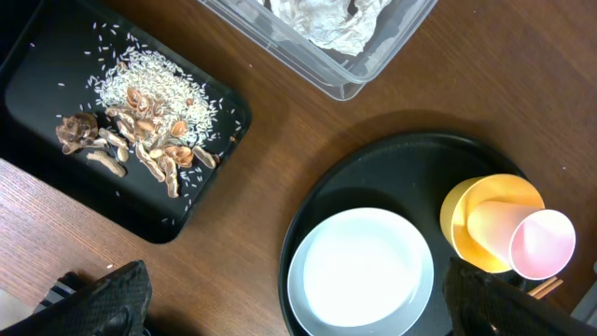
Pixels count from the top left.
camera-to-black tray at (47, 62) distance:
328 mm
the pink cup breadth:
70 mm
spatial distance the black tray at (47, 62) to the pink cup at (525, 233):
547 mm
